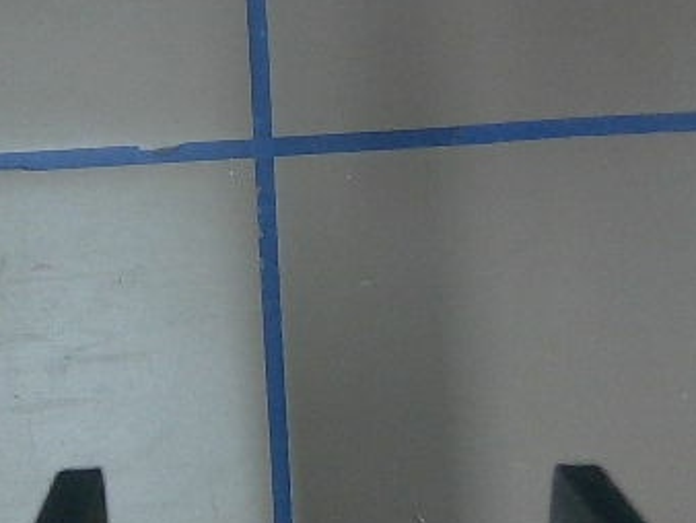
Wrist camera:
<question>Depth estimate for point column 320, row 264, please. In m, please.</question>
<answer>0.503 meters</answer>
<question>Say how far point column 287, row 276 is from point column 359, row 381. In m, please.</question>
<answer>0.069 meters</answer>
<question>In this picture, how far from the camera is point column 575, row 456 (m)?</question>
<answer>0.535 meters</answer>
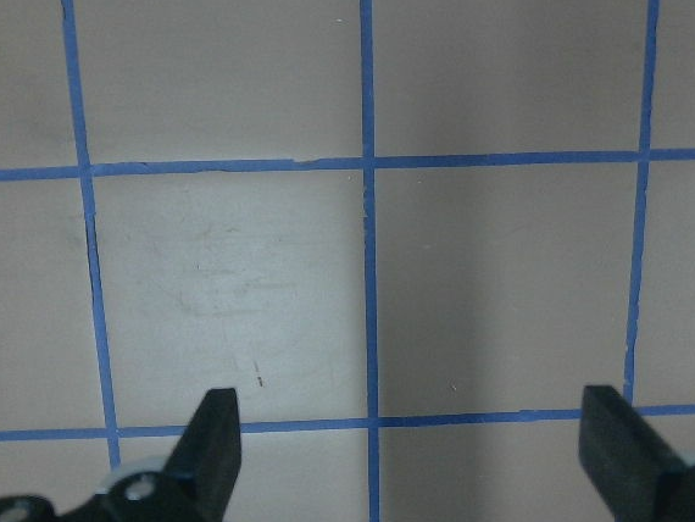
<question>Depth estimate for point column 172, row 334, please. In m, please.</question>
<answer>0.513 meters</answer>
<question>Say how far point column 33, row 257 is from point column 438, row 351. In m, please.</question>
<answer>0.363 meters</answer>
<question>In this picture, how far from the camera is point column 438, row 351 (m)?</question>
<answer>0.517 meters</answer>
